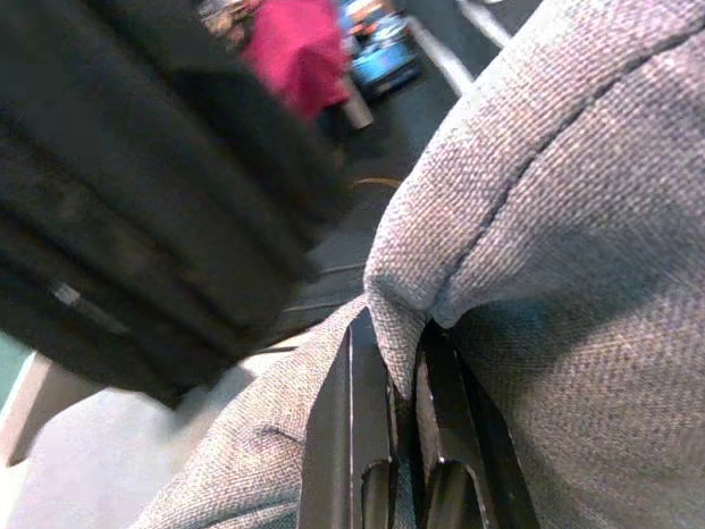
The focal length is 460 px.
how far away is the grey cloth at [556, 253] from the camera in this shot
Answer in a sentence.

The z-distance from the camera to the grey cloth at [556, 253] is 0.064m.

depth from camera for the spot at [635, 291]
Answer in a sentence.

The camera is separated from the spot at [635, 291] by 0.066m.

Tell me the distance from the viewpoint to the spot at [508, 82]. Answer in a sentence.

The camera sees the spot at [508, 82] at a depth of 0.065m.

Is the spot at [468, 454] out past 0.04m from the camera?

yes

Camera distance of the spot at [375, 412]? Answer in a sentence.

From where the picture was taken, the spot at [375, 412] is about 0.071m away.

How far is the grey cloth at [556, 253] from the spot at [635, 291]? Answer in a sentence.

Taking depth into account, the grey cloth at [556, 253] and the spot at [635, 291] are 0.014m apart.

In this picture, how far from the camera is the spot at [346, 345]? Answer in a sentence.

In this image, the depth of the spot at [346, 345] is roughly 0.079m.

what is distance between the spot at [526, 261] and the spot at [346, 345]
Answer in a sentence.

In the real scene, the spot at [526, 261] and the spot at [346, 345] are separated by 0.032m, point to point.

